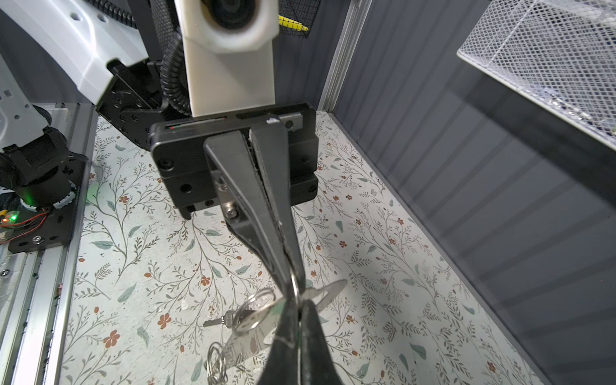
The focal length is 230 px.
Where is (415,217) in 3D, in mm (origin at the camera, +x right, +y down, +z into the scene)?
(296, 62, 634)

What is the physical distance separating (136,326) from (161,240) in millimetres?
133

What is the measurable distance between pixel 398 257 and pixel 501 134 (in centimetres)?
31.7

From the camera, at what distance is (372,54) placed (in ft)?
2.317

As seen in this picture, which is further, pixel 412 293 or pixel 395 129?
pixel 395 129

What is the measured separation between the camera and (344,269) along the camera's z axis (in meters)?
0.475

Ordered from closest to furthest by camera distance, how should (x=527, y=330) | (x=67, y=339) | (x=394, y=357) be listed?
(x=67, y=339) → (x=394, y=357) → (x=527, y=330)

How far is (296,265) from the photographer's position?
0.094 metres

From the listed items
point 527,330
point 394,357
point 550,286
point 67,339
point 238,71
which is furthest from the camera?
point 527,330

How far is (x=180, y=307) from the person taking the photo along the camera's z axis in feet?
1.164

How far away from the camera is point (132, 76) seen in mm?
187

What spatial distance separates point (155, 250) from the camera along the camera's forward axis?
15.55 inches

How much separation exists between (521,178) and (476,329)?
29.3 cm

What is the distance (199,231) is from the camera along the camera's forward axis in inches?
17.30

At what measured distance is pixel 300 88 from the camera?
2.700 ft

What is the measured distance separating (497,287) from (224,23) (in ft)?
2.219

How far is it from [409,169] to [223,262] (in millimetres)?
544

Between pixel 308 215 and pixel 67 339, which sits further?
pixel 308 215

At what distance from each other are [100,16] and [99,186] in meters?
0.377

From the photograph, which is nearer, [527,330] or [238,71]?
[238,71]

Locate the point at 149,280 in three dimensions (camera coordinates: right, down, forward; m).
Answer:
(-0.261, 0.135, 0.366)

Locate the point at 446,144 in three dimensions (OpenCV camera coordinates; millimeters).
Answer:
(338, -110, 559)

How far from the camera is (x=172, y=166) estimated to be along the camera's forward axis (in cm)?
12.0
